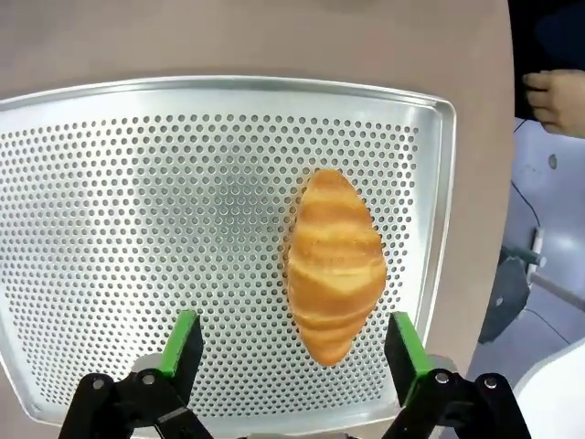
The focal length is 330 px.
Jaw opening for the bread?
(A) 0.21 m (B) 0.07 m (C) 0.12 m (D) 0.39 m
=> B
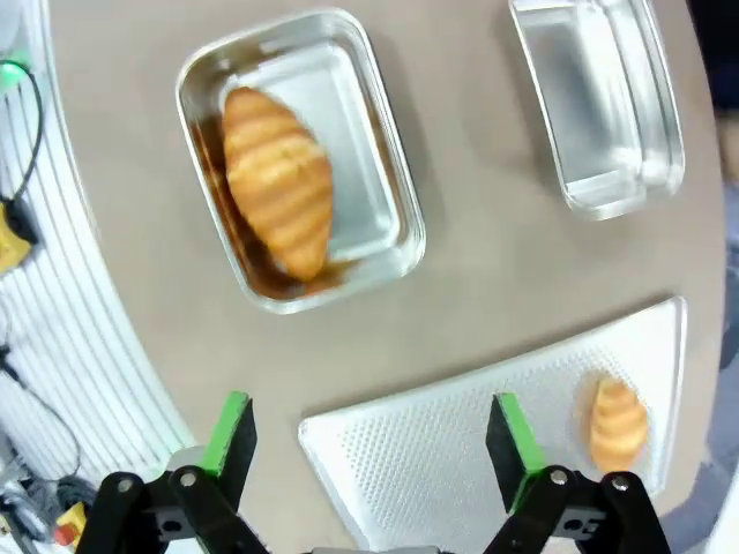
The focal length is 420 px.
Jaw opening for the golden croissant?
(A) 0.33 m (B) 0.07 m (C) 0.15 m
=> B
